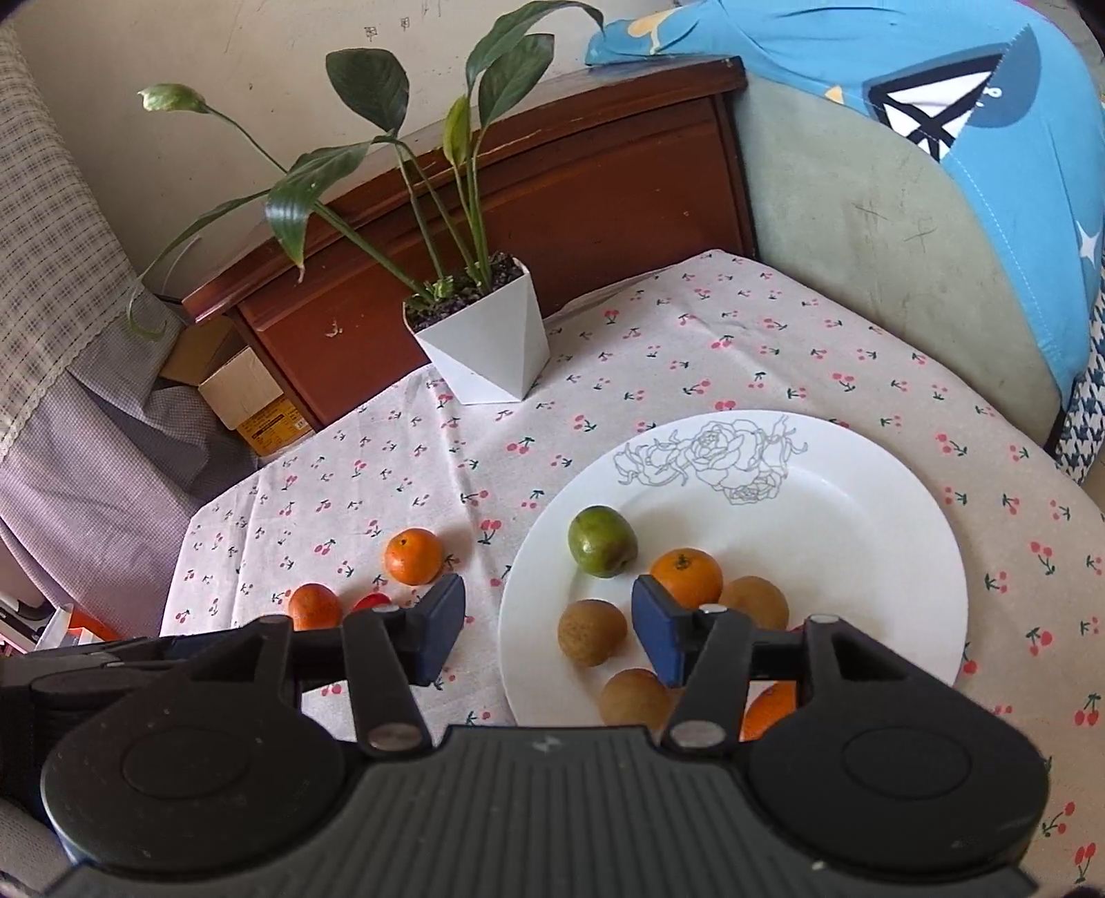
Operator: If the plate located at (x=792, y=500) stays put, which way does the oval green fruit located at (x=600, y=537) go to reach it, right or left?
Robot: right
Operator: Getting the oval green fruit located at (x=600, y=537) to the green plant means moving it which way on screen, right or left?
Robot: left
Operator: Does the oval green fruit located at (x=600, y=537) stay within the width that fits between gripper fingers opened to 7.3 centimeters? True or false?
Robot: true
